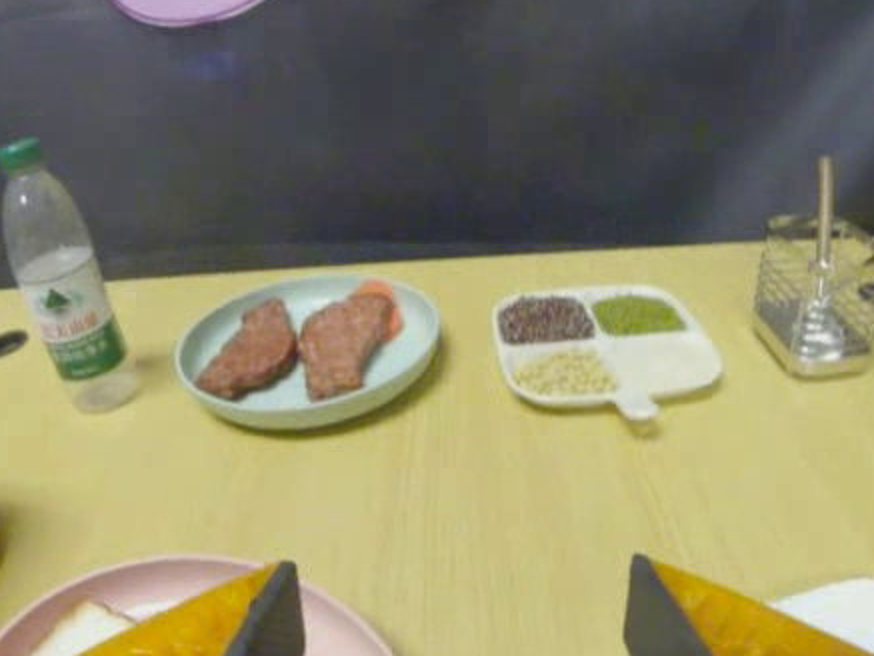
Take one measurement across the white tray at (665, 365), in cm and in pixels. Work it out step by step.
Real size ≈ 16.8 cm
Edge pixels: (499, 353), (719, 353)
Size in the image = 719 − 499 = 220 px
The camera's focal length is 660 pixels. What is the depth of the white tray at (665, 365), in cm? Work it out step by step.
Distance from the camera = focal length × real size ÷ size in the image = 660 × 16.8 ÷ 220 = 50.4 cm
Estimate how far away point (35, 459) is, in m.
0.396
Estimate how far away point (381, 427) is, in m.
0.437
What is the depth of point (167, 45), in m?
0.634
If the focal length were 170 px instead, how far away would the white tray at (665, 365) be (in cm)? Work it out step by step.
Distance from the camera = focal length × real size ÷ size in the image = 170 × 16.8 ÷ 220 = 13.0 cm
